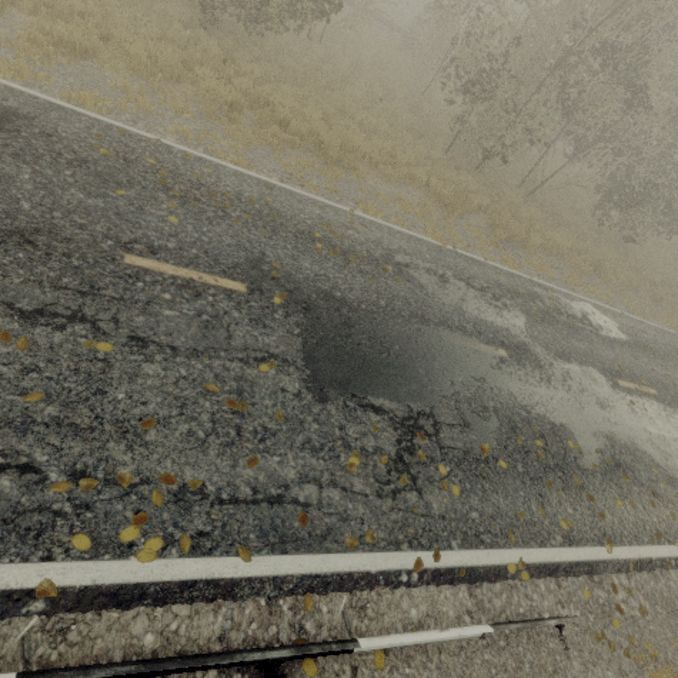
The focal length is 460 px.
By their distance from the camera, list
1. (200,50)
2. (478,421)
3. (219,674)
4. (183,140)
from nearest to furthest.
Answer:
(219,674) < (478,421) < (183,140) < (200,50)

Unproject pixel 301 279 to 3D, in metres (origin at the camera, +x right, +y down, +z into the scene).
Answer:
(-0.56, -0.91, 7.14)

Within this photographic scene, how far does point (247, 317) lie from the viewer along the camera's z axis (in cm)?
600

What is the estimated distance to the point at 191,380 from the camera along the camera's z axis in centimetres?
497

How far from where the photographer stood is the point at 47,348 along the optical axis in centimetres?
449

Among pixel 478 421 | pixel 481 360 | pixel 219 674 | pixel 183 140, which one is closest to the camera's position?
pixel 219 674

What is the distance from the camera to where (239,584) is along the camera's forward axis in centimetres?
388

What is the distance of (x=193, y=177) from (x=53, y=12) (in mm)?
6182

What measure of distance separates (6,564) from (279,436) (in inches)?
97.6

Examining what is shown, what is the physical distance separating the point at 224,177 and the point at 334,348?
13.5ft

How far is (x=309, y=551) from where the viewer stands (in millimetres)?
4301

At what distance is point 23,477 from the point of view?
3690mm

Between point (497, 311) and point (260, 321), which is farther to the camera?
point (497, 311)

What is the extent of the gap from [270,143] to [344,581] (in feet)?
30.9

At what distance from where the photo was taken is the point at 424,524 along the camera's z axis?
5.09 m

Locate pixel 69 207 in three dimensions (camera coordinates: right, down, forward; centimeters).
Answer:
(-335, -162, 594)

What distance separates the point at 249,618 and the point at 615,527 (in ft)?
18.6

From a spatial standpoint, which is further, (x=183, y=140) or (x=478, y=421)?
(x=183, y=140)

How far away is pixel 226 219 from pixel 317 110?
7.71 m

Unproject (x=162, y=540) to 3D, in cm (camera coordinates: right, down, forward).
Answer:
(-147, 169, 381)

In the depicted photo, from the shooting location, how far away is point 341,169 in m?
11.7

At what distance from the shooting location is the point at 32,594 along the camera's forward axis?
3259 mm

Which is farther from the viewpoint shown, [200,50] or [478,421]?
[200,50]
